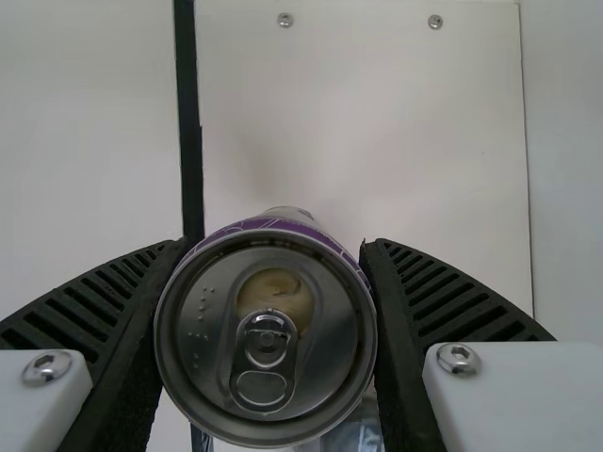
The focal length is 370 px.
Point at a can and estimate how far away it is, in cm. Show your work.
Location: (267, 322)
Endpoints: (161, 374), (370, 293)
Apparent span = sqrt((370 - 161)^2 + (374 - 293)^2) = 224 px
True span ≈ 5.4 cm
Depth = focal length * true span / apparent span = 370 * 5.4 / 224 = 8.9 cm
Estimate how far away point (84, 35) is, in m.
0.311
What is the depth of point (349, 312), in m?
0.091
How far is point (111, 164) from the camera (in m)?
0.311
